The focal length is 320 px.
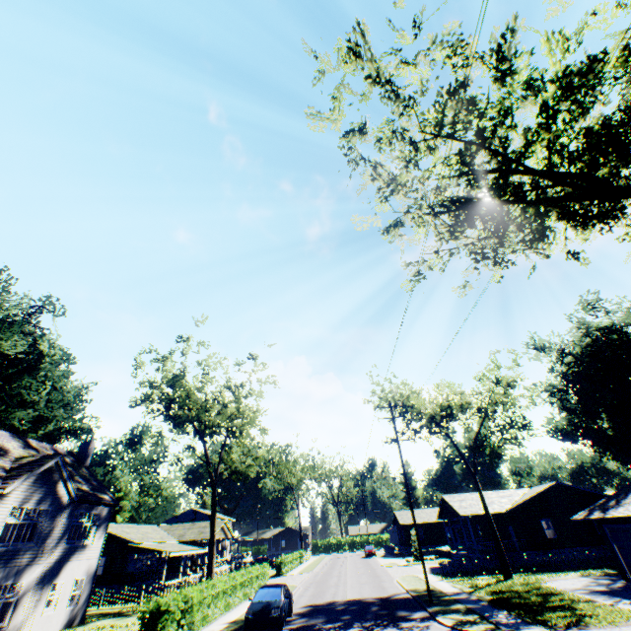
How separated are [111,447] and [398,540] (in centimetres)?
6791

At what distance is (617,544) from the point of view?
20562 mm

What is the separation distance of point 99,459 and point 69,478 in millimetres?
66396

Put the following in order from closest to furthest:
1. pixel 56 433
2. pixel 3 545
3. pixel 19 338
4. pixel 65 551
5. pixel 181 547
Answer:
pixel 3 545 → pixel 65 551 → pixel 181 547 → pixel 19 338 → pixel 56 433

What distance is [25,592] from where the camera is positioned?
58.5ft

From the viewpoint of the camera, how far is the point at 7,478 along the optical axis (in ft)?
58.4

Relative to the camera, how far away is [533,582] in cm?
2216

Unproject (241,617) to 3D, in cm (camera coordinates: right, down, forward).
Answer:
(-438, 1779, 1858)

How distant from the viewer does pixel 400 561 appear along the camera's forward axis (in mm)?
43438

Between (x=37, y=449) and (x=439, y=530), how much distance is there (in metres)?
59.8

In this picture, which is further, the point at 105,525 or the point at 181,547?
the point at 181,547

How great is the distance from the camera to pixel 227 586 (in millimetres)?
20109

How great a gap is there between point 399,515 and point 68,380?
208 feet

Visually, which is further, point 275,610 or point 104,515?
point 104,515

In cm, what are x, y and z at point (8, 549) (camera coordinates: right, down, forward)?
(-1675, 1277, 1720)

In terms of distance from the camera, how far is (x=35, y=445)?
24047mm

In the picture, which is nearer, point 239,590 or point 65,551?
point 65,551

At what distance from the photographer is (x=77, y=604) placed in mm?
21125

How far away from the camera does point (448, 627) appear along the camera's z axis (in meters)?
13.9

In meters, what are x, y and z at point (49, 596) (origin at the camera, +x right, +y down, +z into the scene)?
(-16.19, 17.15, 19.22)

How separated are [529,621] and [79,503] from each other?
2715cm

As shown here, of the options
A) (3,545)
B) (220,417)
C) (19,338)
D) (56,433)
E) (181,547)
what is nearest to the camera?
(3,545)

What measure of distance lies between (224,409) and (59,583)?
1737cm
